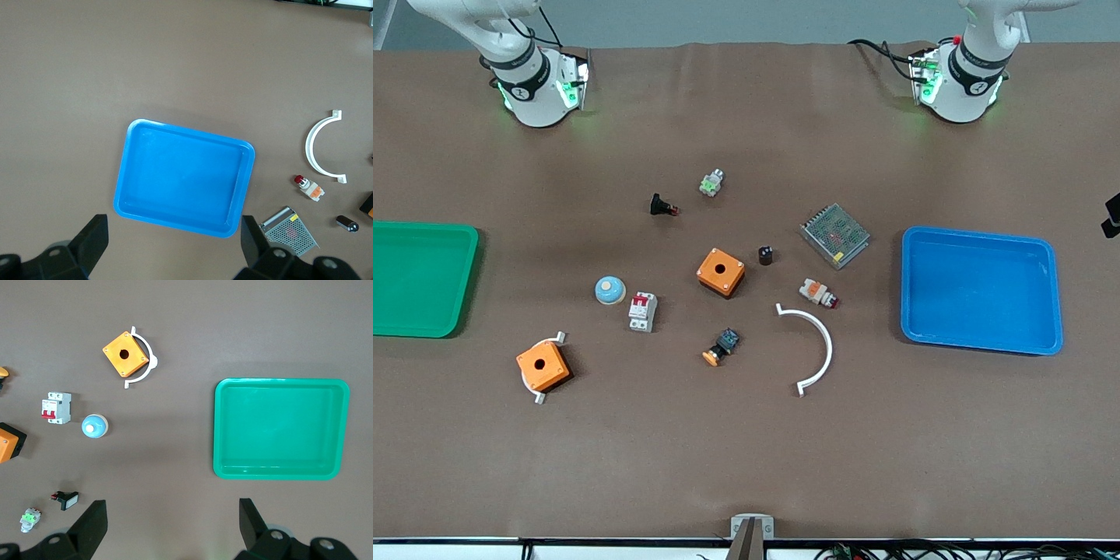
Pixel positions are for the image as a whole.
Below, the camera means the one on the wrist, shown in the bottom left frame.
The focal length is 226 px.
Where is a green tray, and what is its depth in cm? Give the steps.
Position in the image: (218, 387)
Edge pixels: (214, 428), (345, 430)
Size in the image = √((345 − 214)² + (430 − 428)²) = 131 px
Actual size ≈ 33.3 cm
Distance = focal length × actual size ÷ size in the image = 226 × 33.3 ÷ 131 = 57.4 cm
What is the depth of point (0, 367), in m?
0.567
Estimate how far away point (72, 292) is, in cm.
54.9
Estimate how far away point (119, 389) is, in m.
0.589
